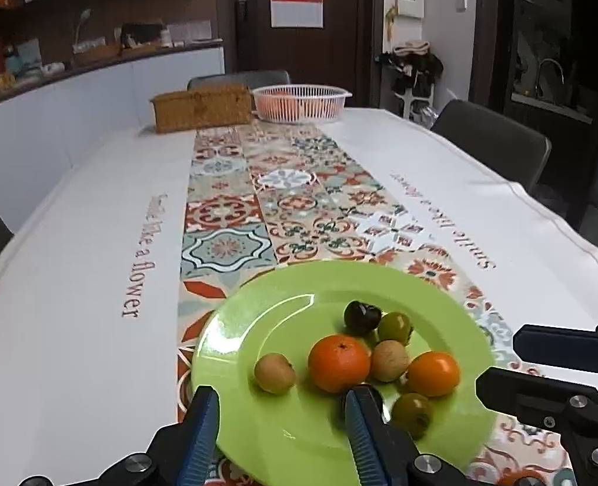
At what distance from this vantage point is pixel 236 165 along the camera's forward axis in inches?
24.63

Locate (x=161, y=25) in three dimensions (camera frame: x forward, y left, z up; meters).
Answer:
(1.656, 0.725, 1.249)

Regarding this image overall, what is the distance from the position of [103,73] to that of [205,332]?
1812 millimetres

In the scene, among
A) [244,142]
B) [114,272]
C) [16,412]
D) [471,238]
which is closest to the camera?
[16,412]

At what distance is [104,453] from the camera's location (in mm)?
184

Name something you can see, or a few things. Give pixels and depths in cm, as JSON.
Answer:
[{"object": "wicker box", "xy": [201, 107], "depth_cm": 87.0}, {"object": "olive-green fruit", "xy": [411, 413], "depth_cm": 18.9}, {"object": "white basket", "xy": [301, 102], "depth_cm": 89.7}, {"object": "green plate", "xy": [263, 452], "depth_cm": 17.9}, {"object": "tan round fruit", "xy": [275, 372], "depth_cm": 21.7}]

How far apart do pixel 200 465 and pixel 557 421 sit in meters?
0.118

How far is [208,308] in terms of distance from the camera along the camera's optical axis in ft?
1.012

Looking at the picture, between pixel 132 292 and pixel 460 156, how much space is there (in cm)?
70.1

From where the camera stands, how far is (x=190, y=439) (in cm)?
8.4

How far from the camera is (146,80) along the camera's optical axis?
159.3cm

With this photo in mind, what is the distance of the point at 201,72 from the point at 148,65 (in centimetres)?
27.7

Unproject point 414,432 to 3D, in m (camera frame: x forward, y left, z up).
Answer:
(0.186, -0.071, -0.110)

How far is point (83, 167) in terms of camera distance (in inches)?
28.02

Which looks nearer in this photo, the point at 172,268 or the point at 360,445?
the point at 360,445

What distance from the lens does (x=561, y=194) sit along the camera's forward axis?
2041mm

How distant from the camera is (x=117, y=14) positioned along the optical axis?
61.26 inches

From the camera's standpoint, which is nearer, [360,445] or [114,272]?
[360,445]
